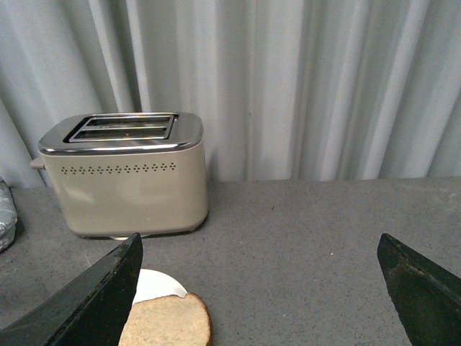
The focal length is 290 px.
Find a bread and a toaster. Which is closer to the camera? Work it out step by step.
Bread: at (170, 320), depth ≈ 35.3 cm
Toaster: at (125, 171), depth ≈ 43.0 cm
Compare the depths: 35.3 < 43.0
Answer: bread
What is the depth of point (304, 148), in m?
0.683
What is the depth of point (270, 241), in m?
0.505
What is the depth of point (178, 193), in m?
0.464
